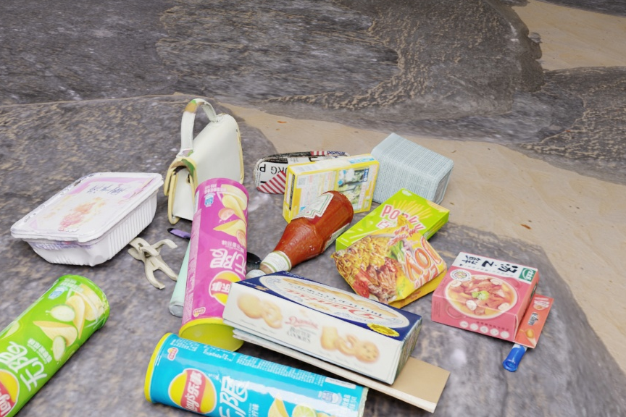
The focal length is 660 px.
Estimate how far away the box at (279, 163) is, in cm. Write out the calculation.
Opposite edges: (254, 165), (345, 156)
Physical size across the line of sight ~ 14.2 cm
Apparent size = sqrt((345 - 254)**2 + (165 - 156)**2) = 91 px
Distance from the camera = focal length * physical size / apparent size = 660 * 14.2 / 91 = 103.0 cm
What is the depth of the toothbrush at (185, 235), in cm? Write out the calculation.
Opposite edges: (170, 227), (259, 266)
Physical size across the line of sight ~ 12.6 cm
Apparent size = sqrt((259 - 170)**2 + (266 - 227)**2) = 97 px
Distance from the camera = focal length * physical size / apparent size = 660 * 12.6 / 97 = 85.7 cm
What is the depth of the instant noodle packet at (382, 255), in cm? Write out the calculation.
Opposite edges: (352, 289), (430, 244)
Physical size across the line of sight ~ 11.4 cm
Apparent size = sqrt((430 - 352)**2 + (289 - 244)**2) = 90 px
Distance from the camera = focal length * physical size / apparent size = 660 * 11.4 / 90 = 83.6 cm
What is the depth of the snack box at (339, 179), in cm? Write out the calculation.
Opposite edges: (284, 192), (376, 180)
Physical size across the line of sight ~ 13.8 cm
Apparent size = sqrt((376 - 284)**2 + (192 - 180)**2) = 93 px
Distance from the camera = focal length * physical size / apparent size = 660 * 13.8 / 93 = 97.9 cm
